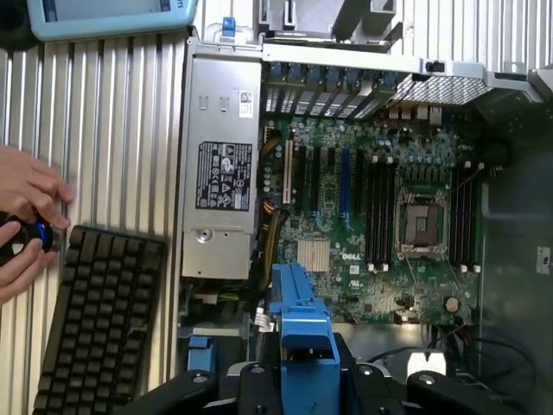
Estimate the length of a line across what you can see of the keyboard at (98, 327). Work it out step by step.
True size ≈ 12.4 cm
Edges: (52, 318), (149, 338)
Apparent size = √((149 − 52)² + (338 − 318)²) = 99 px
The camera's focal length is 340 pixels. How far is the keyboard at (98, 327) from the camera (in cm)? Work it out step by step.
Distance from the camera = focal length × true size ÷ apparent size = 340 × 12.4 ÷ 99 = 42.6 cm
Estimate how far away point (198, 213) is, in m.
0.319
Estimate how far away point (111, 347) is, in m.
0.437
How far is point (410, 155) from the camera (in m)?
0.487
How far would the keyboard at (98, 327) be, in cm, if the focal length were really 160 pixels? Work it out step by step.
Distance from the camera = focal length × true size ÷ apparent size = 160 × 12.4 ÷ 99 = 20.0 cm
